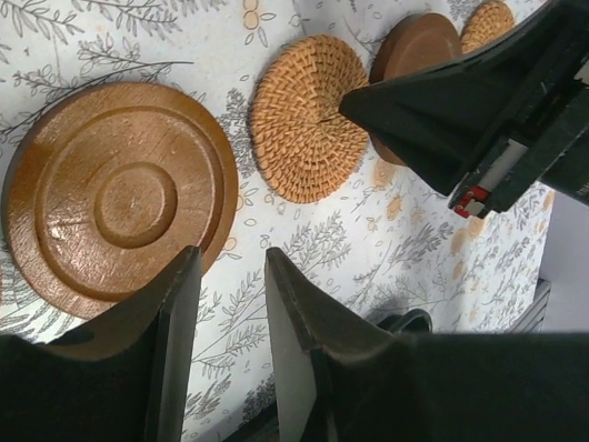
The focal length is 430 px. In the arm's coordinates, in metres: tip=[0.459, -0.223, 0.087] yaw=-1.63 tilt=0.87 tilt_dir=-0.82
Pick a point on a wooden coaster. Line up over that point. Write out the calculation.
Wooden coaster: at (121, 179)
Spot straight below the gripper: (140, 207)
Error right in the picture ≈ -0.008 m
Error up in the picture ≈ 0.015 m
Picture right, in the arm's axes = (cos(yaw), sin(yaw)) = (cos(-1.63), sin(-1.63)) = (-0.059, -0.998)
Picture up, in the arm's axes = (-sin(yaw), cos(yaw)) = (0.998, -0.059)
Move = error right · picture right + error up · picture up = -0.008 · (-0.059, -0.998) + 0.015 · (0.998, -0.059) = (0.015, 0.007) m
Goal = tip + move = (0.459, -0.223) + (0.015, 0.007) = (0.474, -0.216) m
Distance to move = √(0.015² + 0.007²) = 0.017 m
Lined up to begin with (within 0.02 m)? 0.017 < 0.02, so yes
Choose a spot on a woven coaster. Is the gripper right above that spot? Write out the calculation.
Woven coaster: at (309, 148)
Spot straight below the gripper: (140, 207)
Error right in the picture ≈ 0.108 m
Error up in the picture ≈ 0.015 m
Picture right, in the arm's axes = (cos(yaw), sin(yaw)) = (cos(-1.63), sin(-1.63)) = (-0.059, -0.998)
Picture up, in the arm's axes = (-sin(yaw), cos(yaw)) = (0.998, -0.059)
Move = error right · picture right + error up · picture up = 0.108 · (-0.059, -0.998) + 0.015 · (0.998, -0.059) = (0.009, -0.109) m
Goal = tip + move = (0.459, -0.223) + (0.009, -0.109) = (0.468, -0.332) m
Distance to move = √(0.009² + (-0.109)²) = 0.109 m
Lined up (within 0.02 m)? 0.109 ≥ 0.02, so no
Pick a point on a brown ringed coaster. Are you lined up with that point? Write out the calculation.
Brown ringed coaster: at (422, 42)
Spot straight below the gripper: (140, 207)
Error right in the picture ≈ 0.211 m
Error up in the picture ≈ 0.080 m
Picture right, in the arm's axes = (cos(yaw), sin(yaw)) = (cos(-1.63), sin(-1.63)) = (-0.059, -0.998)
Picture up, in the arm's axes = (-sin(yaw), cos(yaw)) = (0.998, -0.059)
Move = error right · picture right + error up · picture up = 0.211 · (-0.059, -0.998) + 0.080 · (0.998, -0.059) = (0.067, -0.215) m
Goal = tip + move = (0.459, -0.223) + (0.067, -0.215) = (0.526, -0.438) m
Distance to move = √(0.067² + (-0.215)²) = 0.225 m
Lined up (within 0.02 m)? 0.225 ≥ 0.02, so no
